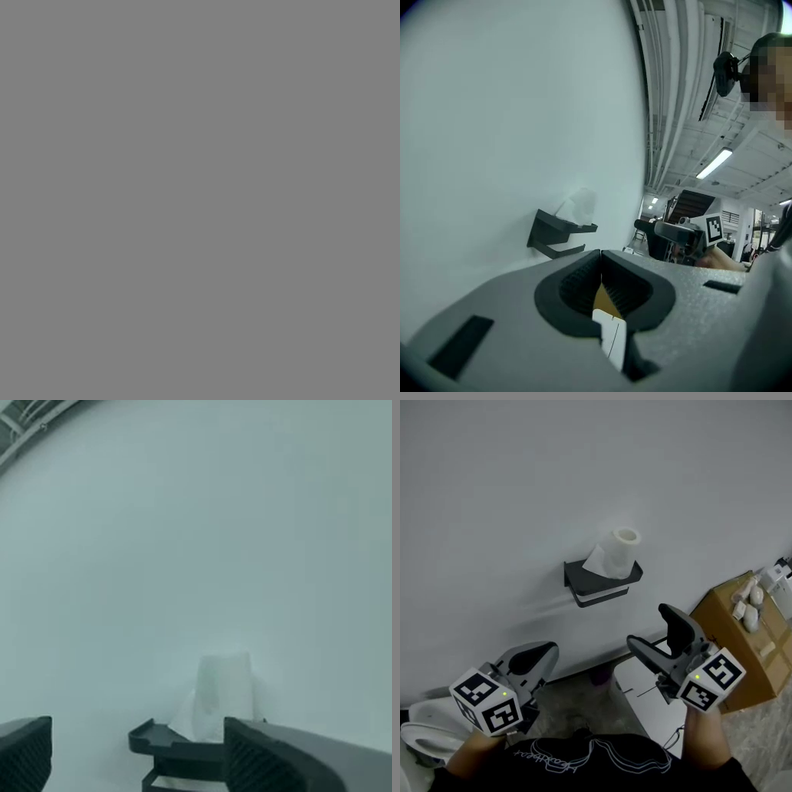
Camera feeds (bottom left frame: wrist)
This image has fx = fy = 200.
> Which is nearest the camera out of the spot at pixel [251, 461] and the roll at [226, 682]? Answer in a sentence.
Between the spot at pixel [251, 461] and the roll at [226, 682], the lens is nearest to the roll at [226, 682].
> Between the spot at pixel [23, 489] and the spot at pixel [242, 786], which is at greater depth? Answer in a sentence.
Looking at the spot at pixel [23, 489] and the spot at pixel [242, 786], the one further back is the spot at pixel [23, 489].
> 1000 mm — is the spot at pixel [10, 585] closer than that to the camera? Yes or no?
Yes.
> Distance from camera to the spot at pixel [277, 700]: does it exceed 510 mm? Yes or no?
No.
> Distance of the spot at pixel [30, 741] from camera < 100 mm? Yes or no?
Yes.
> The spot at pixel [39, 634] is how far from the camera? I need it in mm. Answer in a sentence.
Relative to the camera, the spot at pixel [39, 634] sits at a depth of 380 mm.
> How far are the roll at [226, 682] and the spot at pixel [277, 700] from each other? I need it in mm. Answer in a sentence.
A string stretched from the roll at [226, 682] to the spot at pixel [277, 700] would measure 102 mm.
